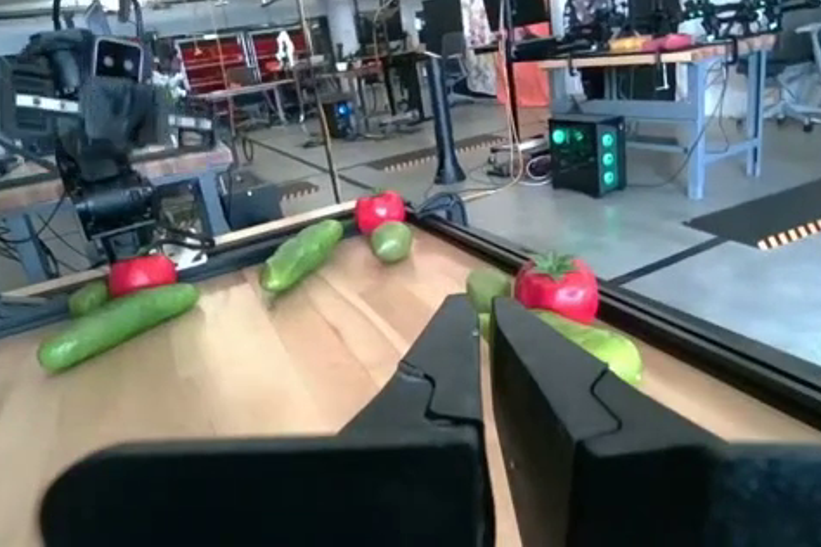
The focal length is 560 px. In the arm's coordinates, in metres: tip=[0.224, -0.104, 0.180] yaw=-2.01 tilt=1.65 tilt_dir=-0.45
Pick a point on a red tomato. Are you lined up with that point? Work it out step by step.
Red tomato: pixel (556, 281)
Where the gripper would land, going straight down: below the picture
Error right in the picture ~ 0.076 m
Error up in the picture ~ 0.309 m
Picture right, in the arm's axes = (cos(yaw), sin(yaw)) = (cos(-2.01), sin(-2.01)) = (-0.425, -0.905)
Picture up, in the arm's axes = (-sin(yaw), cos(yaw)) = (0.905, -0.425)
Move = error right * picture right + error up * picture up = 0.076 * (-0.425, -0.905) + 0.309 * (0.905, -0.425) = (0.247, -0.200) m
Goal = tip + move = (0.224, -0.104) + (0.247, -0.200) = (0.471, -0.304) m
Length of the move = sqrt(0.247**2 + (-0.200)**2) = 0.318 m
Lined up (within 0.02 m)? 0.318 >= 0.02, so no
